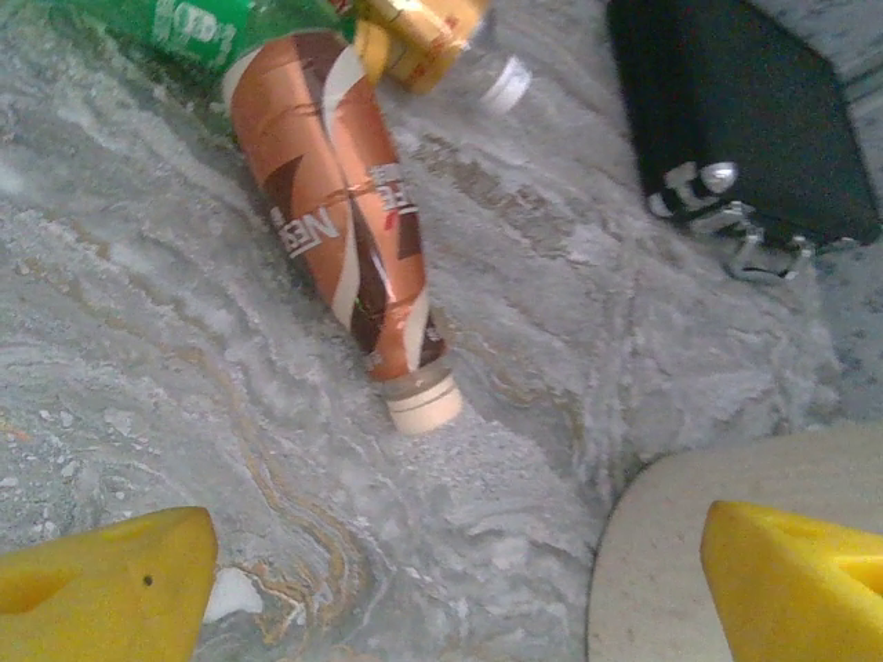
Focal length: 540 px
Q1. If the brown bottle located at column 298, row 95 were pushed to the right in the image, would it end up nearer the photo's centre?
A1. yes

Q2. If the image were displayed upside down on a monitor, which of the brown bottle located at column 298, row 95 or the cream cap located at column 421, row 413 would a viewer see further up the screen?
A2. the cream cap

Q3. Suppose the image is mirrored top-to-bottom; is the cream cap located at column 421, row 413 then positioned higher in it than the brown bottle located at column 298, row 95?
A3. yes

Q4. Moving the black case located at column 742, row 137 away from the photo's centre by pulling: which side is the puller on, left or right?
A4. right

